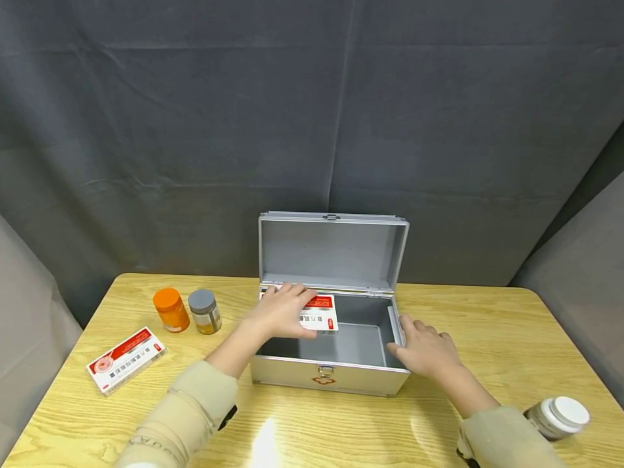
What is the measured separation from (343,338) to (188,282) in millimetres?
390

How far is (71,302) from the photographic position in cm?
70.8

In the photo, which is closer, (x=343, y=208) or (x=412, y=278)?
(x=343, y=208)

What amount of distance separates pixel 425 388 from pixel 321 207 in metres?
0.397

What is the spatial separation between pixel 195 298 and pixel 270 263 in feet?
0.559

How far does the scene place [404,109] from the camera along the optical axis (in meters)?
0.524

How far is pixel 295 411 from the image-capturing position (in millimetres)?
543

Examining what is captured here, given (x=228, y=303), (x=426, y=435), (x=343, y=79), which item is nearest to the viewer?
(x=343, y=79)

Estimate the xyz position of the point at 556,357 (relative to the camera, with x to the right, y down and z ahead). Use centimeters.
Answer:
(44.9, 25.6, 67.8)

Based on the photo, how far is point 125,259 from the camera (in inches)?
28.71

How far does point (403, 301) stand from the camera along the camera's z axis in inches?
29.60

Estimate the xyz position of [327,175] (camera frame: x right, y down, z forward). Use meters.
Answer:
(0.025, -0.112, 0.561)

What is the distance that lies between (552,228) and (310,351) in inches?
22.43

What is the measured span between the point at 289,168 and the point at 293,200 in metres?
0.072

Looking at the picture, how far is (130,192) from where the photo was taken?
60.4 centimetres

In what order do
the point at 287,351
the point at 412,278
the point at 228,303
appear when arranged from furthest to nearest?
the point at 412,278
the point at 228,303
the point at 287,351

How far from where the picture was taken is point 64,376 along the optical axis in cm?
54.9

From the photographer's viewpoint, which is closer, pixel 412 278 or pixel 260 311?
pixel 260 311

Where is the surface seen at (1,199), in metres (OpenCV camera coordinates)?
(-0.530, -0.066, 0.470)

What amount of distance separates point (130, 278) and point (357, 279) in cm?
56.5

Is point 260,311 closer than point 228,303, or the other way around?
point 260,311

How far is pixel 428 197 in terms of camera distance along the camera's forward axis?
637 mm

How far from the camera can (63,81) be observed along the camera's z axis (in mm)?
445
